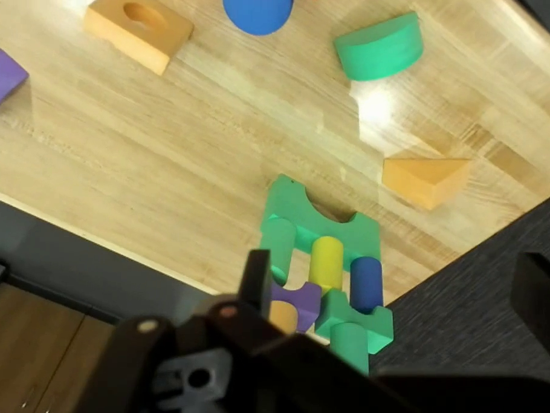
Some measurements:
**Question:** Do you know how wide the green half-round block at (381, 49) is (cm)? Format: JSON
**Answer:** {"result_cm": 4.9}

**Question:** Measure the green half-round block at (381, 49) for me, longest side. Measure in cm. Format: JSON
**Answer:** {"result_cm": 7.7}

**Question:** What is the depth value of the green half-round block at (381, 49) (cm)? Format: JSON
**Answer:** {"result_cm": 40.4}

